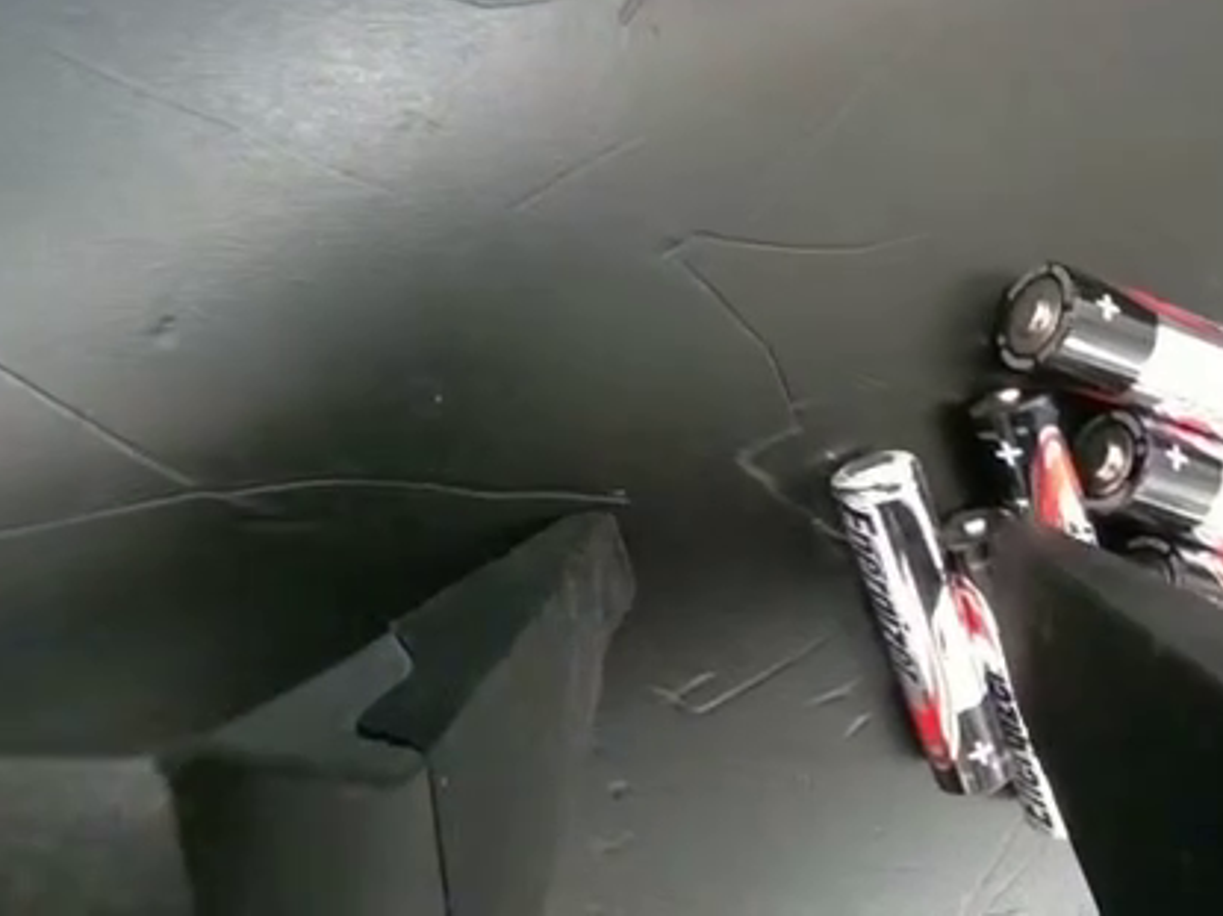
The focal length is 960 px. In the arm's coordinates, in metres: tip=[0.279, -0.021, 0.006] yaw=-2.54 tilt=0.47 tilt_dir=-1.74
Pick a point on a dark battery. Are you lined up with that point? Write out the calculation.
Dark battery: at (1100, 337)
Going straight down, the gripper lands at: (787, 557)
Error right in the image ≈ 0.031 m
Error up in the image ≈ 0.025 m
Image right, in the arm's axes = (cos(yaw), sin(yaw)) = (cos(-2.54), sin(-2.54)) = (-0.824, -0.566)
Image up, in the arm's axes = (-sin(yaw), cos(yaw)) = (0.566, -0.824)
Move = error right × image right + error up × image up = 0.031 × (-0.824, -0.566) + 0.025 × (0.566, -0.824) = (-0.011, -0.038) m
Target = tip + move = (0.279, -0.021) + (-0.011, -0.038) = (0.268, -0.059) m
Distance to move = √((-0.011)² + (-0.038)²) = 0.040 m
Lined up (within 0.02 m)? 0.040 ≥ 0.02, so no
